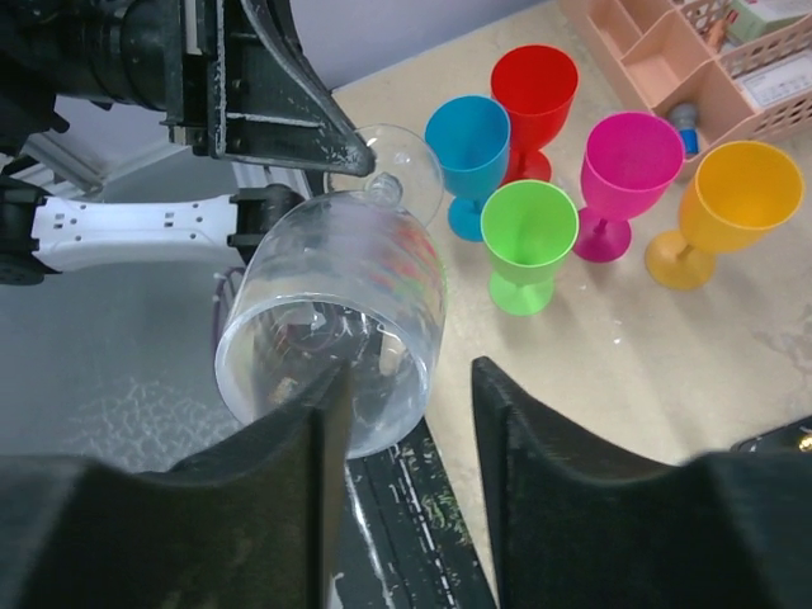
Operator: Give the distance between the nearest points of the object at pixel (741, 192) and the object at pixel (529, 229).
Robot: Approximately 9.4 centimetres.
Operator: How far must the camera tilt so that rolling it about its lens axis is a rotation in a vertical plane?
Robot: Approximately 70°.
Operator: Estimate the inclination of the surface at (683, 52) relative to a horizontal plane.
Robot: Approximately 88°.
